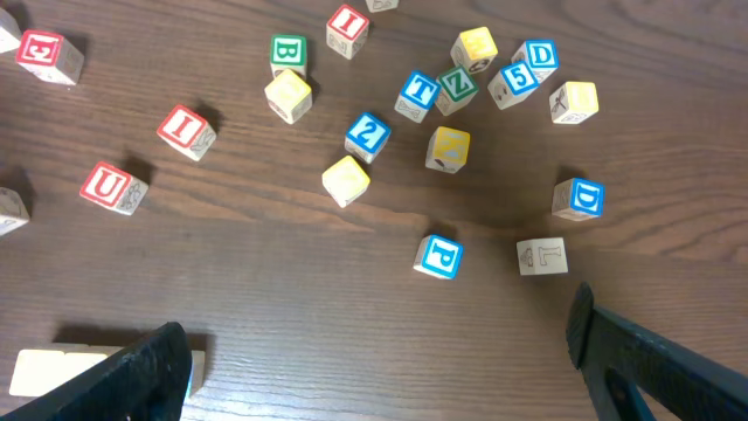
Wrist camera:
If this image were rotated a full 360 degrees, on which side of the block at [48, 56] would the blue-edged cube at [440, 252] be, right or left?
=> Right.
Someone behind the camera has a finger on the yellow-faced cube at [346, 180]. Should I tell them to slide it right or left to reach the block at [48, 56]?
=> Left.
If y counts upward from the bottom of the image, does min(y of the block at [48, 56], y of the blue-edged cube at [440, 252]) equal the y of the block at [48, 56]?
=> No.
